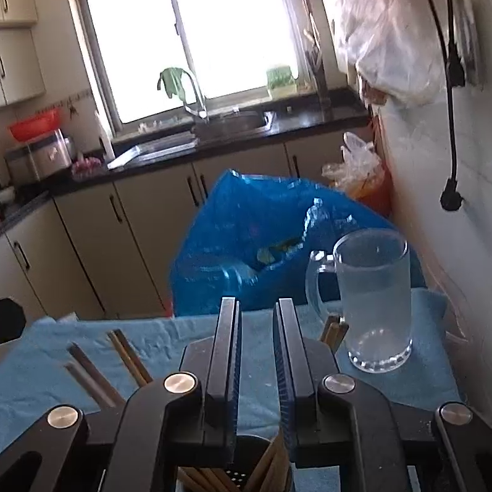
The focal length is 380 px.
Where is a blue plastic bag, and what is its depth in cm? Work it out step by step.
Pixel: (250, 242)
Edges: (181, 246), (393, 225)
Size in pixels = sqrt((393 - 181)^2 + (246 - 225)^2) = 213 px
Physical size: about 43.0 cm
Distance = focal length * physical size / size in pixels = 380 * 43.0 / 213 = 76.7 cm
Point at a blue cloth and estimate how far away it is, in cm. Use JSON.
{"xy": [30, 381], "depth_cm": 49.0}
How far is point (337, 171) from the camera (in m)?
1.22
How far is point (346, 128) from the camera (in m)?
1.34
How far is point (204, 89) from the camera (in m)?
1.98
